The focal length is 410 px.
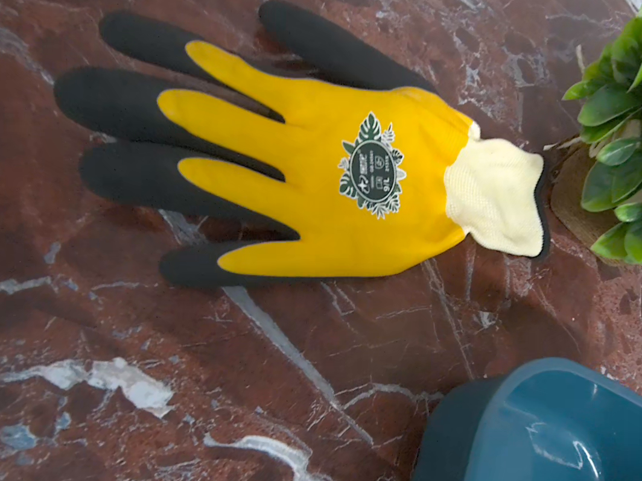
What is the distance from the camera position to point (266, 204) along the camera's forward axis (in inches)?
7.37

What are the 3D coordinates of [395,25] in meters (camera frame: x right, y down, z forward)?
(0.050, -0.127, 0.268)

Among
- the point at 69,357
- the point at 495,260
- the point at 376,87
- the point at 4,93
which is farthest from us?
the point at 495,260

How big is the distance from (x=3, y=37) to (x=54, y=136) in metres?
0.04

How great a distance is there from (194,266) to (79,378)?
0.188 feet

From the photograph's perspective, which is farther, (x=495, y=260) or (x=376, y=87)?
(x=495, y=260)

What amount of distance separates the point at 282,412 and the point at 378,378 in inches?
1.98

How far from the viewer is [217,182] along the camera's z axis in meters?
0.18

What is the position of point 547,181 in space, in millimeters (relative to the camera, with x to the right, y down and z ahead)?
(165, -41, 273)

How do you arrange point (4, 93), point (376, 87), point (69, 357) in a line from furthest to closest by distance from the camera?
point (376, 87) → point (4, 93) → point (69, 357)

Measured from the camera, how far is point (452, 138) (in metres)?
0.22

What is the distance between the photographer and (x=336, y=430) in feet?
0.63

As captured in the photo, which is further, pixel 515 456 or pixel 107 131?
pixel 515 456

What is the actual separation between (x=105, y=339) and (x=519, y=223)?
221mm

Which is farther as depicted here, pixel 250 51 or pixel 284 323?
pixel 250 51

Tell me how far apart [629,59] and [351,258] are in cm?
17.0

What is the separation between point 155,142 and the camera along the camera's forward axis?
0.583 feet

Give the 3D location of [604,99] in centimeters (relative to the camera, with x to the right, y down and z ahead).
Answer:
(14.8, -7.0, 19.4)

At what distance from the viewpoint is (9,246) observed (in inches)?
7.19

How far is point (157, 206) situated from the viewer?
0.18 m

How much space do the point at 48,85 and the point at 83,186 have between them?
0.137ft

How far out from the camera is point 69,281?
0.604ft

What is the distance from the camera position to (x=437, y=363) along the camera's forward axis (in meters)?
0.22
